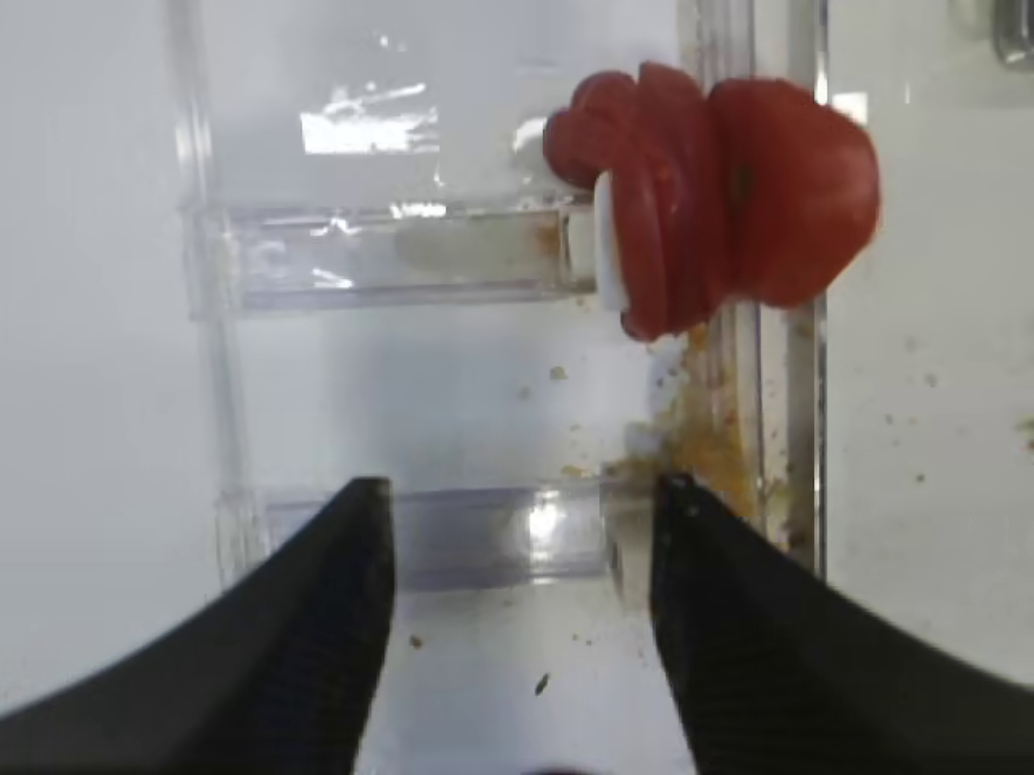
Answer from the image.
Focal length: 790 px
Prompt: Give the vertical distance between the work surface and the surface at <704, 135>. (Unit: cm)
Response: ~4.9 cm.

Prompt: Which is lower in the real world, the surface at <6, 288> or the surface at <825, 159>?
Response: The surface at <6, 288>.

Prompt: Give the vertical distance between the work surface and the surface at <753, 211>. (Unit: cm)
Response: ~5.6 cm.

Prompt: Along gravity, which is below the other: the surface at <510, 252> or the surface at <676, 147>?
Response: The surface at <510, 252>.

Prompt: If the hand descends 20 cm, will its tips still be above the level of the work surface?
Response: No.

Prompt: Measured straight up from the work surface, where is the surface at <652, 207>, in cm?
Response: ~5.8 cm.

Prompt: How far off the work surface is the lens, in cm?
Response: ~26.7 cm.

